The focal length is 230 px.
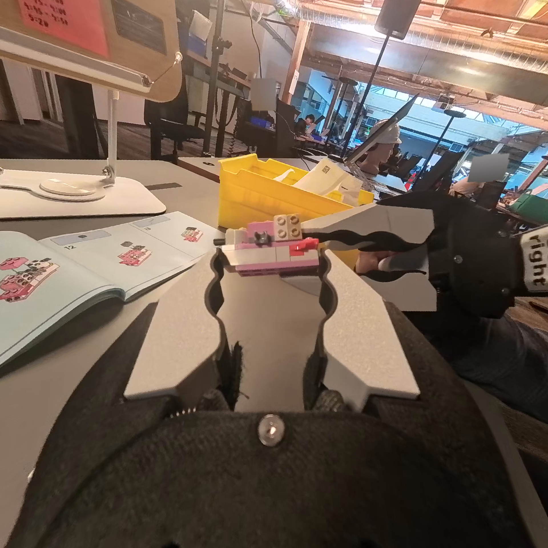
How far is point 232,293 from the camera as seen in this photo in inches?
10.28

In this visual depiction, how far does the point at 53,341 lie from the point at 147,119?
3.043 m

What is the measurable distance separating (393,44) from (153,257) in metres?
6.400

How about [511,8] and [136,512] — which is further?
[511,8]

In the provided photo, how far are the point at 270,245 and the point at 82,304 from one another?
0.490ft

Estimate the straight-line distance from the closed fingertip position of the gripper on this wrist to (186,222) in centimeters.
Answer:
26.6

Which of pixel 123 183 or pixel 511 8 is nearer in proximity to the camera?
pixel 123 183

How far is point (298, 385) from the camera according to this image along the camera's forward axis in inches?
7.45

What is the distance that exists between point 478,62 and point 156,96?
6203 millimetres

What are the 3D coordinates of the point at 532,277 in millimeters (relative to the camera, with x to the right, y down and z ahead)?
(168, 3, 149)

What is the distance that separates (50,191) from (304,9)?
6513 millimetres

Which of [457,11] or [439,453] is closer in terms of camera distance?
[439,453]

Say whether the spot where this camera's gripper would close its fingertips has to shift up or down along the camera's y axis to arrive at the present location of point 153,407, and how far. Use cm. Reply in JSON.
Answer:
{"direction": "down", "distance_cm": 4.9}

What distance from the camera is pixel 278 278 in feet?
1.027

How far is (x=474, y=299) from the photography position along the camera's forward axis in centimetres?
15.1

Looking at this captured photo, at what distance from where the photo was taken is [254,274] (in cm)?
14.4

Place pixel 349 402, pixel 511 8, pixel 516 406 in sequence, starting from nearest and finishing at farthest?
pixel 349 402
pixel 516 406
pixel 511 8

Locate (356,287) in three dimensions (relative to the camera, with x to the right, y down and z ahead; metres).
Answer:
(0.036, 0.006, 0.100)

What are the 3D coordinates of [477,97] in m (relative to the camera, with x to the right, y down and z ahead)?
(4.365, -3.795, 4.935)

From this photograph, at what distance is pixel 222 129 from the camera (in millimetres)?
2874

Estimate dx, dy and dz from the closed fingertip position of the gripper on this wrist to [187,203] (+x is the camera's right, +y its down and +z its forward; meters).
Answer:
(-0.165, -0.118, 0.284)

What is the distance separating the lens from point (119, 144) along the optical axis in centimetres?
313.7

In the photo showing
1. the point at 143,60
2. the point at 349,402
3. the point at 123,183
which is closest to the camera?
the point at 349,402

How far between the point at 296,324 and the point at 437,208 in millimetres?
160

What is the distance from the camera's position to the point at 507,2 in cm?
346.7

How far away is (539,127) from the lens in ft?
15.466

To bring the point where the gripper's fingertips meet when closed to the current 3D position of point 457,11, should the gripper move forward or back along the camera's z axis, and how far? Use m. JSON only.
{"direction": "forward", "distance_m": 3.620}
